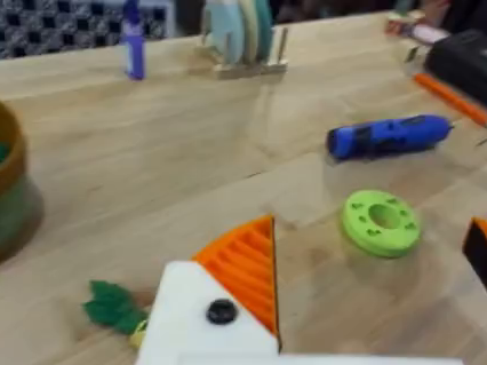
- Looking at the picture, what's the actual width of the disc near (382, 224)?
- 3.4 inches
- How far off is the disc near (382, 224) from whoever took this picture?
- Somewhere near 19.3 inches.
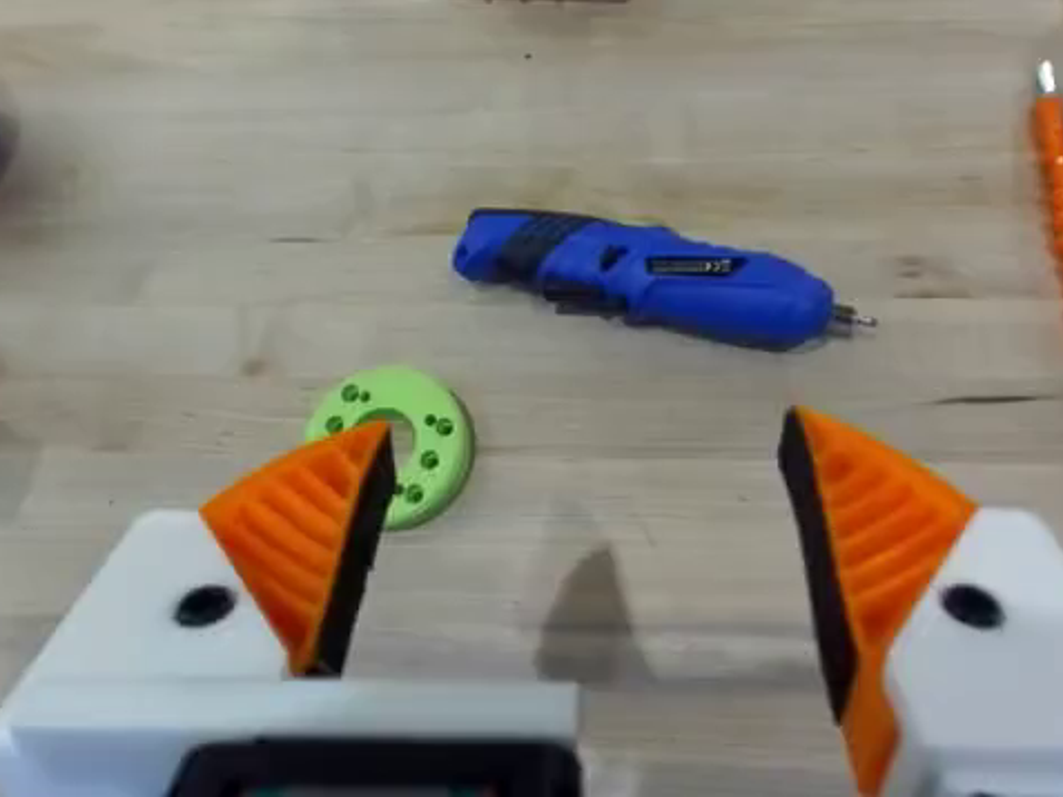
- Looking at the picture, what's the actual width of the blue screwdriver?
- 1.9 inches
- How far off is the blue screwdriver from whoever took this picture?
- Somewhere near 16.7 inches.
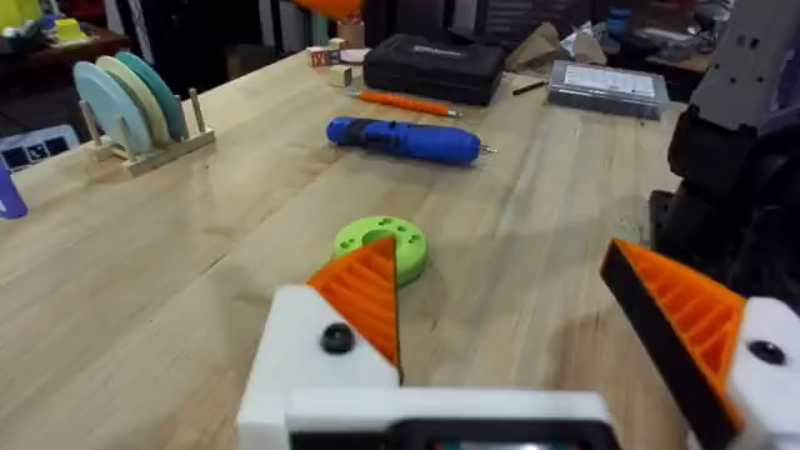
- Looking at the picture, what's the actual width of the screwdriver near (443, 144)?
- 1.7 inches
- How far off is the screwdriver near (443, 144) from whoever took this picture?
- Somewhere near 22.7 inches.
